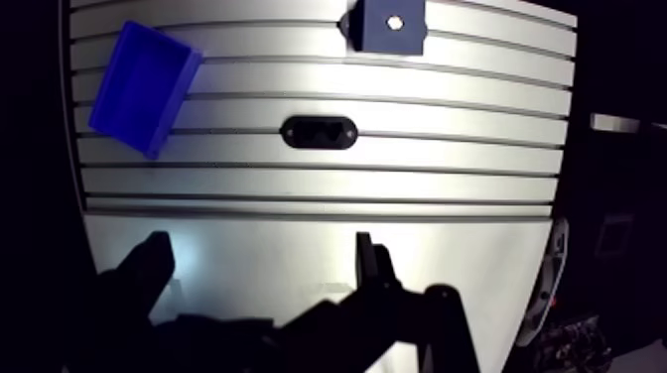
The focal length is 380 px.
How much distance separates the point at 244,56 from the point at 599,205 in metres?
2.000

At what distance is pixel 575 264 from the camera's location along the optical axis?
5.898 feet

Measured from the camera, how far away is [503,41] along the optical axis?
484 millimetres

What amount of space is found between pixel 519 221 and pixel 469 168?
136 mm

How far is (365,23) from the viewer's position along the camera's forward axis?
409 millimetres

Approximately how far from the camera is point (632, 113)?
1471 millimetres

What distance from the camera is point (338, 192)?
0.555 m

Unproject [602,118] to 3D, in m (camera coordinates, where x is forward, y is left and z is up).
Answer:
(1.488, -1.344, 0.385)

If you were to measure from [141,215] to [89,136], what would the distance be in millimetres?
153

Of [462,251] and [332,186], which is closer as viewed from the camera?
[332,186]

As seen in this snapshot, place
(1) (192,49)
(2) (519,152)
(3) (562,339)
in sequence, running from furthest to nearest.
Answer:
(3) (562,339), (2) (519,152), (1) (192,49)

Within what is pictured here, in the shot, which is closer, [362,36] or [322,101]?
[362,36]

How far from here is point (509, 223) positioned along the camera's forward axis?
0.577 metres

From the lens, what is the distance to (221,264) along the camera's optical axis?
573 millimetres

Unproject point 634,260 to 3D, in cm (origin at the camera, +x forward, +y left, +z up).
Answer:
(183.0, -195.2, -40.8)

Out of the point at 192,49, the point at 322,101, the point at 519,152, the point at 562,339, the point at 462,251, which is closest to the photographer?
the point at 192,49

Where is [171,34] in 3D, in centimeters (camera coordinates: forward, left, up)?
(46.2, 22.1, 22.7)

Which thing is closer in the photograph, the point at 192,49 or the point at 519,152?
the point at 192,49

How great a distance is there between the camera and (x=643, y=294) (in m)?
1.917

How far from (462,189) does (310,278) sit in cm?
27.4

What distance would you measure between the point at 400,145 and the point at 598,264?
201.7 cm

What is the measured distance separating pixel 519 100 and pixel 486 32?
0.117 meters

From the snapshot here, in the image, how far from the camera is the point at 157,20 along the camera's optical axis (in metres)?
0.452
